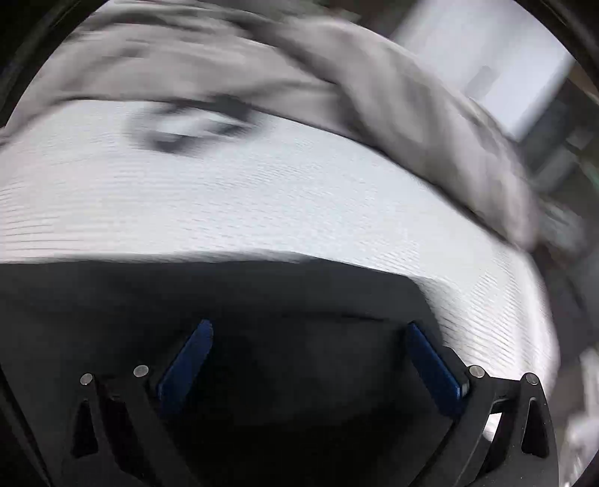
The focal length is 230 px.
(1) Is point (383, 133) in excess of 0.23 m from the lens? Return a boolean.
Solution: True
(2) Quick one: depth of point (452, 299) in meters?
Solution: 0.222
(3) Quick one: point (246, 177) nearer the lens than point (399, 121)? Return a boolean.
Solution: True
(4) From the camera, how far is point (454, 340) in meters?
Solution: 0.186
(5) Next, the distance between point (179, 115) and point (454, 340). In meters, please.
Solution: 0.411
